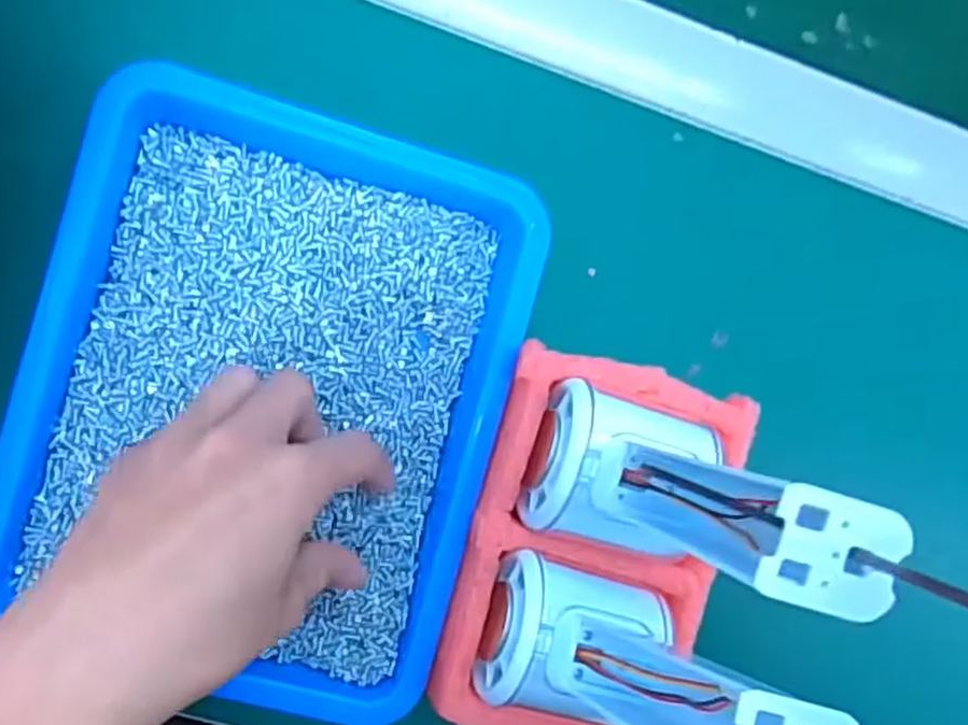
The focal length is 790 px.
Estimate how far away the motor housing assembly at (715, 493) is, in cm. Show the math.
Endpoints: (548, 441), (914, 548)
True size: about 11.7 cm
Size in the image = sqrt((914 - 548)^2 + (548 - 441)^2) = 381 px
Depth = focal length * true size / size in the image = 790 * 11.7 / 381 = 24.3 cm
